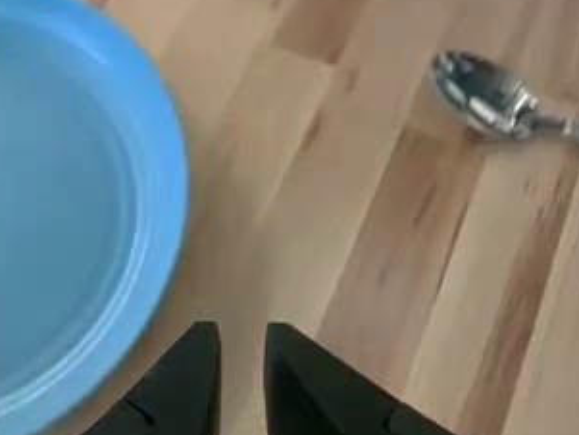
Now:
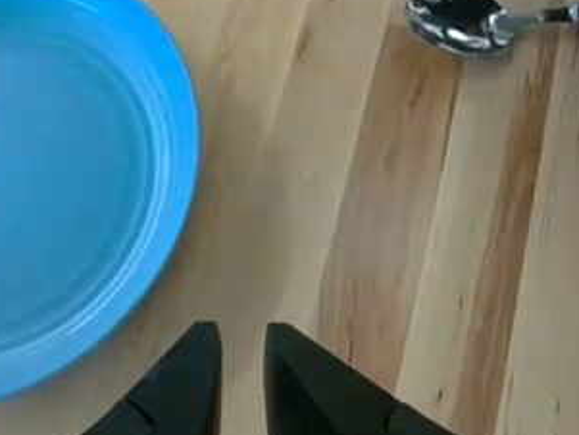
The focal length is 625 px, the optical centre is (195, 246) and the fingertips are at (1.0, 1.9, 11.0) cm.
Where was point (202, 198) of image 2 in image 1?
[185, 268]
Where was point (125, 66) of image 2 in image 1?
[118, 120]
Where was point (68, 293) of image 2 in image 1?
[28, 357]
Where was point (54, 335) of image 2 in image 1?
[10, 401]
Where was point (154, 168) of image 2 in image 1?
[135, 231]
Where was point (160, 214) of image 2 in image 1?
[136, 280]
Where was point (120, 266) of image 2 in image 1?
[86, 332]
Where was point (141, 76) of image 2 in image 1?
[133, 132]
